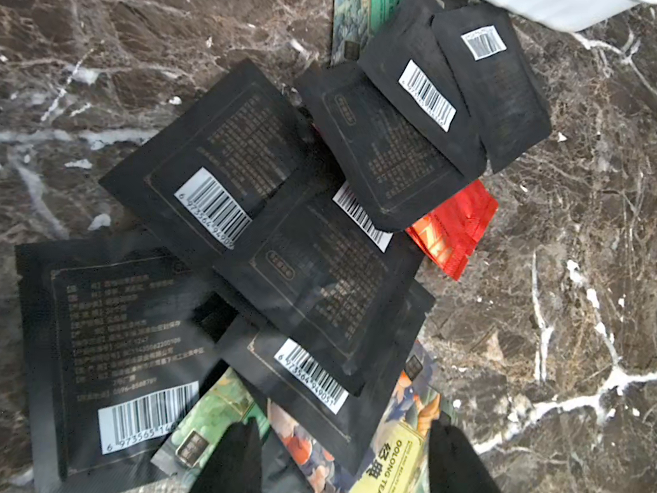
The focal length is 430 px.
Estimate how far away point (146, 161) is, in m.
0.163
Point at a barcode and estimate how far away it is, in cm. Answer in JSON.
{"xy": [143, 418], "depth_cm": 16.4}
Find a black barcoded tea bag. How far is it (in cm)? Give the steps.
Position in the image: (477, 36)
Edges: (465, 6), (525, 150)
Size in pixels = √((525 − 465)² + (150 − 6)²) = 156 px
True size ≈ 8.7 cm
Depth = focal length × true size / size in pixels = 430 × 8.7 / 156 = 24.0 cm
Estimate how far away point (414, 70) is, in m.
0.215
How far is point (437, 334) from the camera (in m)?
0.227
